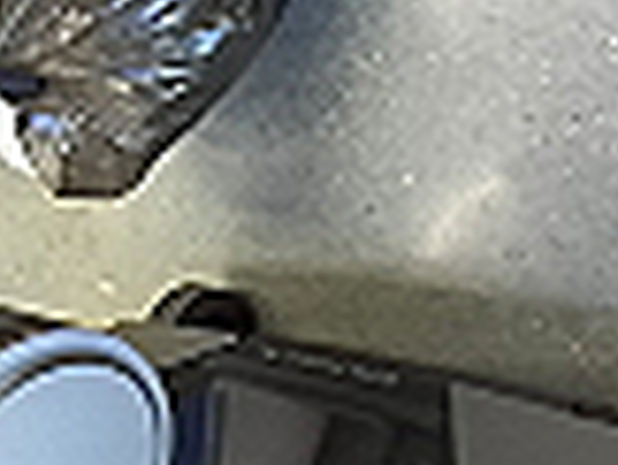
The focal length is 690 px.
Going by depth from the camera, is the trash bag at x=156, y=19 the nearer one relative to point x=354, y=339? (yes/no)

Yes

